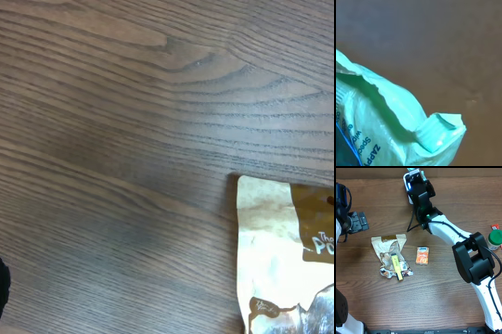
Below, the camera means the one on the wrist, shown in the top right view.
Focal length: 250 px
> which one closer to camera, point column 470, row 60 or the green packet at column 360, row 129?
It looks like the green packet at column 360, row 129 is nearer.
> Is point column 362, row 24 out past 0.3m from the camera? (Y/N)
N.
> Is point column 494, row 125 nearer to the camera than point column 412, row 147, or the other way round?
Point column 412, row 147 is nearer the lens.
> Tell me the distance between the green packet at column 360, row 129 and point column 362, row 24.
Roughly 0.133m in a straight line.
> How far apart are point column 409, row 89 and point column 494, row 125 in real space, point to point?
Just about 0.093m.
> what's the real distance point column 470, row 60 to point column 358, row 156
Somewhere around 0.155m.
